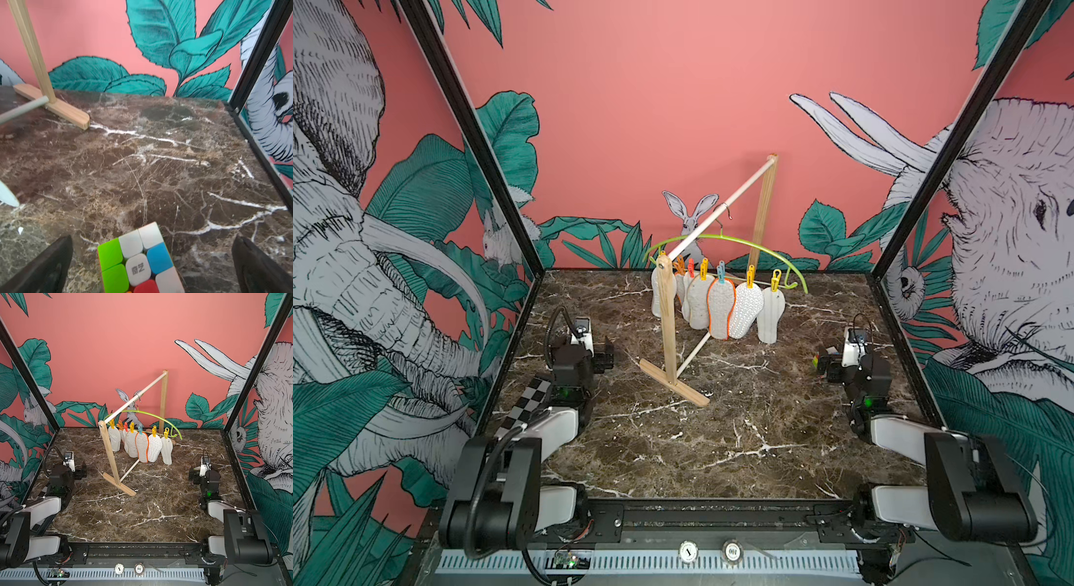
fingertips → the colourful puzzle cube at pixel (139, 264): 2.1 in
